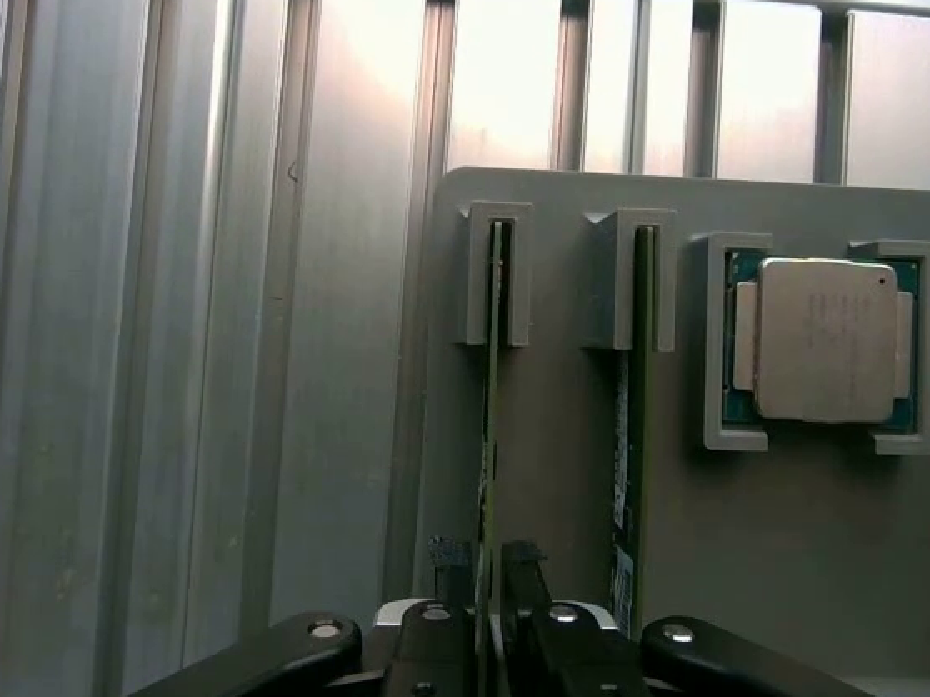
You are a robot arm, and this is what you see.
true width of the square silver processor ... 0.038m
